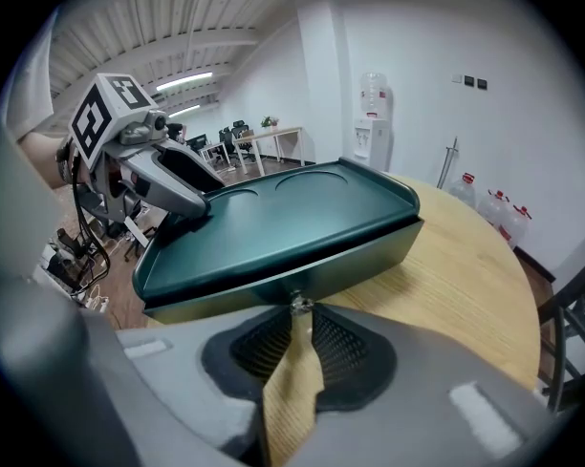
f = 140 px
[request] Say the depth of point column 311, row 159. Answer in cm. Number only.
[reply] 231.9
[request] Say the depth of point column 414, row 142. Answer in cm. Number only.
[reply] 98.4
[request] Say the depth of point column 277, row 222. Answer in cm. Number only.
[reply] 11.4
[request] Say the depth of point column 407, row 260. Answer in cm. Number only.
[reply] 13.4
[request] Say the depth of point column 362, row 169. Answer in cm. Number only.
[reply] 14.7
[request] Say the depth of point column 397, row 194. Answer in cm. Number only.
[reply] 11.3
